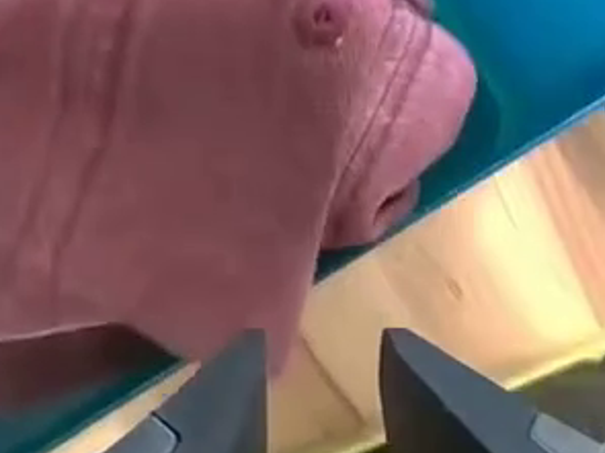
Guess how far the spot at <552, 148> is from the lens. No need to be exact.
It's roughly 9in from the lens.
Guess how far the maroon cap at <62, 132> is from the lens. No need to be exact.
It's roughly 5in from the lens.
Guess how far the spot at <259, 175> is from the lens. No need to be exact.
It's roughly 5in from the lens.
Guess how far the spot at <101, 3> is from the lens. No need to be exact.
It's roughly 5in from the lens.
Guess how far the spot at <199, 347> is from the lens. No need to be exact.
It's roughly 6in from the lens.
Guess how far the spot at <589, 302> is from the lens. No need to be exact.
It's roughly 9in from the lens.
